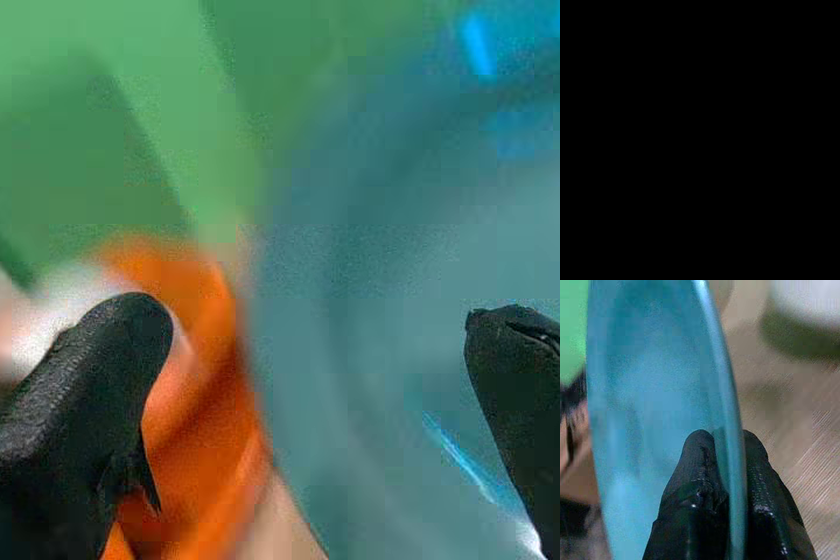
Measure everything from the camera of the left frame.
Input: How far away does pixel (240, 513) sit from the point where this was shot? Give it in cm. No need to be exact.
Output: 19 cm.
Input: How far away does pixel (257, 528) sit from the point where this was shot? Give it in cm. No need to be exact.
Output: 19 cm.
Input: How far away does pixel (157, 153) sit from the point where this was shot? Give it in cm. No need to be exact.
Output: 38 cm.
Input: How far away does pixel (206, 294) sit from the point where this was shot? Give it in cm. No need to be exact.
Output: 22 cm.
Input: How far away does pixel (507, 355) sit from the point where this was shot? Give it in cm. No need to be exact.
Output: 9 cm.
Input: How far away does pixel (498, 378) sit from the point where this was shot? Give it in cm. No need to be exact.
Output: 9 cm.
